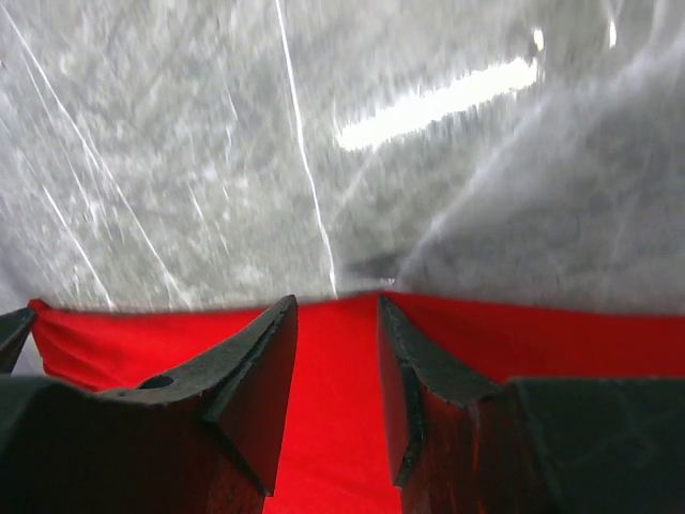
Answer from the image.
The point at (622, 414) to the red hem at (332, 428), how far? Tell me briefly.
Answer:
About 7.5 in.
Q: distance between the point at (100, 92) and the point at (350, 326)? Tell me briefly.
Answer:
Close to 6.6 in.
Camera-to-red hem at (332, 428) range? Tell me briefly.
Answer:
Roughly 8.1 in from the viewpoint.
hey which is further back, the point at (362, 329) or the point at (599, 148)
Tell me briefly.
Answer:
Probably the point at (362, 329).
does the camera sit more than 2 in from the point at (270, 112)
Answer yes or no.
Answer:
Yes
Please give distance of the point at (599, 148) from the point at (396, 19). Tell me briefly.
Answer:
About 2.3 in, straight-line.
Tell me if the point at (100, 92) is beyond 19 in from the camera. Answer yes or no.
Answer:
No
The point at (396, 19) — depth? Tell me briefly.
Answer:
4.2 in or so.
